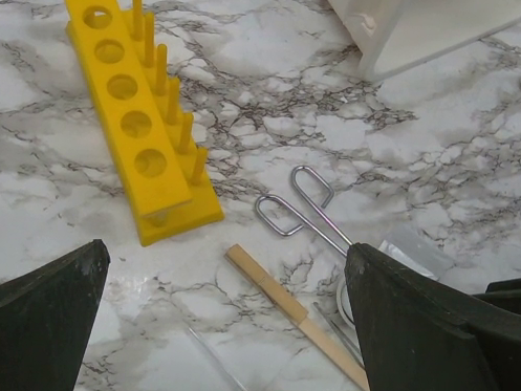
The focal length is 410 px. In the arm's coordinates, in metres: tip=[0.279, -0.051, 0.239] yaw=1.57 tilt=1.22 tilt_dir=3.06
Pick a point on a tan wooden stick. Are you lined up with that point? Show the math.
Tan wooden stick: pixel (255, 273)
Going straight down, the gripper lands at: (181, 308)
Offset right in the image ≈ 0.062 m
Offset up in the image ≈ 0.030 m
Image right, in the arm's axes = (cos(yaw), sin(yaw)) = (cos(1.57), sin(1.57)) = (0.001, 1.000)
Image up, in the arm's axes = (-sin(yaw), cos(yaw)) = (-1.000, 0.001)
Move = offset right · image right + offset up · image up = 0.062 · (0.001, 1.000) + 0.030 · (-1.000, 0.001) = (-0.030, 0.062) m
Goal = tip + move = (0.279, -0.051) + (-0.030, 0.062) = (0.249, 0.011) m
Distance to move = √((-0.030)² + 0.062²) = 0.069 m
Lined up (within 0.02 m)? 0.069 ≥ 0.02, so no
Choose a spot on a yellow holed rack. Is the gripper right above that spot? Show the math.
Yellow holed rack: pixel (159, 160)
Going straight down, the gripper lands at: (181, 308)
Offset right in the image ≈ -0.026 m
Offset up in the image ≈ 0.096 m
Image right, in the arm's axes = (cos(yaw), sin(yaw)) = (cos(1.57), sin(1.57)) = (0.001, 1.000)
Image up, in the arm's axes = (-sin(yaw), cos(yaw)) = (-1.000, 0.001)
Move = offset right · image right + offset up · image up = -0.026 · (0.001, 1.000) + 0.096 · (-1.000, 0.001) = (-0.096, -0.026) m
Goal = tip + move = (0.279, -0.051) + (-0.096, -0.026) = (0.183, -0.077) m
Distance to move = √((-0.096)² + (-0.026)²) = 0.099 m
Lined up (within 0.02 m)? 0.099 ≥ 0.02, so no
